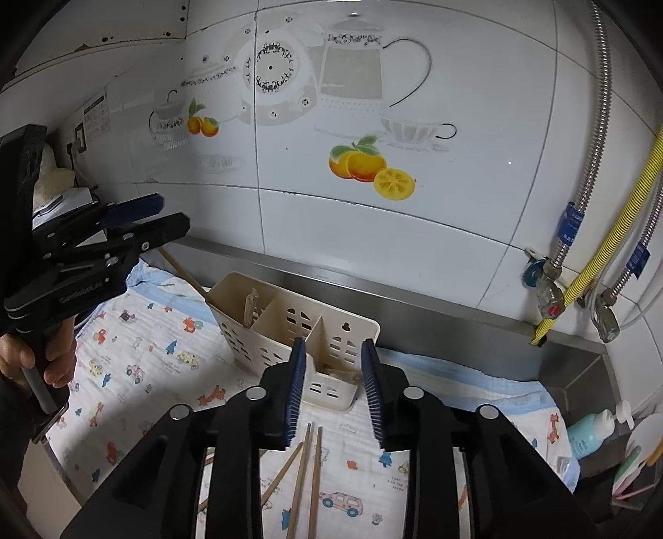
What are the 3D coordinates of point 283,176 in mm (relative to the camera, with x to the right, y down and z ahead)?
(-60, -133, 297)

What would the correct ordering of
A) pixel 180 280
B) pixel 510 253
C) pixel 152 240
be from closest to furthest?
1. pixel 152 240
2. pixel 510 253
3. pixel 180 280

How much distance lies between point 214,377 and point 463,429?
1.202 ft

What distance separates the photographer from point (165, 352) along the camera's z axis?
35.9 centimetres

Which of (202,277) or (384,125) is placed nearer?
(384,125)

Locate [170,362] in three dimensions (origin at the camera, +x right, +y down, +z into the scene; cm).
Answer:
(-26.5, 13.4, 34.7)

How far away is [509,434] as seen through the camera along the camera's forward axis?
0.052 meters

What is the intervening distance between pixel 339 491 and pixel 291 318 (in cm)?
23.2

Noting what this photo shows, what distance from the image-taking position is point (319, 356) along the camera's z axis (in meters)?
0.330

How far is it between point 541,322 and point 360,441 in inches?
12.42

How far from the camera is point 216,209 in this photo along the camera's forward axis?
0.367 m

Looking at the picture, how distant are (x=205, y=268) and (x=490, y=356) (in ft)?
1.658

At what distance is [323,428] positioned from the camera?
0.299 meters

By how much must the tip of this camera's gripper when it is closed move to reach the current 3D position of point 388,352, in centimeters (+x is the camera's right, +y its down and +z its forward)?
(8.9, 7.4, 25.4)

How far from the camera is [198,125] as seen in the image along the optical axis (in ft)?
0.906

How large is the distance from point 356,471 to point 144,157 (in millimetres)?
611

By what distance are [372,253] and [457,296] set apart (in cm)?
13.4

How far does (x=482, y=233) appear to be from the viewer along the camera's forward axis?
0.842ft

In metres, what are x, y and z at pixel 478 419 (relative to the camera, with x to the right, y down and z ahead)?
(0.047, 0.043, 0.062)

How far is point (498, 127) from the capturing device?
0.178m

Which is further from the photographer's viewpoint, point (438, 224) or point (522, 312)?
point (522, 312)

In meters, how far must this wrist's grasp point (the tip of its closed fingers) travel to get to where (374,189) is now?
0.207

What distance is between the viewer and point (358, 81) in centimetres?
19.9

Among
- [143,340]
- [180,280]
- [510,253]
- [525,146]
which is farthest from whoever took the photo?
[180,280]

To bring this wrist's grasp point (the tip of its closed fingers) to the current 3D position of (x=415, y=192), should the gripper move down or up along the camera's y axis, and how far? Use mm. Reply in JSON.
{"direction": "up", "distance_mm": 135}

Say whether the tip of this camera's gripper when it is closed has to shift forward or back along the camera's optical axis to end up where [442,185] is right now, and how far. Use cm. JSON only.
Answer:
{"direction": "forward", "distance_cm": 11.2}

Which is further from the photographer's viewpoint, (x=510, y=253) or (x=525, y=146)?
(x=510, y=253)
